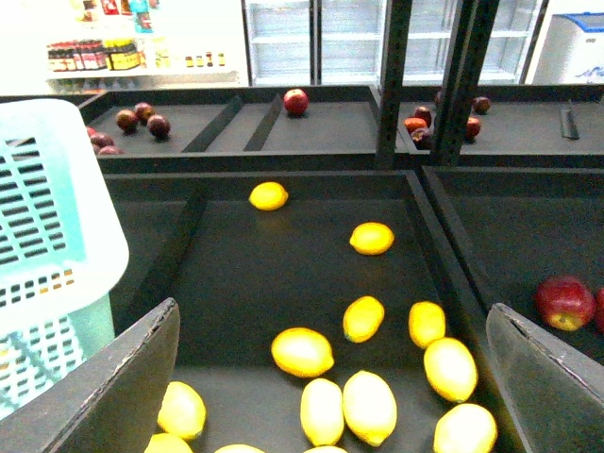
Which way should the gripper drift, right or left, to bump into the lemon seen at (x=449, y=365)?
Answer: Right.
Which way, right or left, is the wrong direction to pan the camera to centre the lemon?
Answer: Left.
Which thirds line would the basket seen at (x=63, y=247) have to cross the centre of the frame to reach: right or left?
Answer: Right.
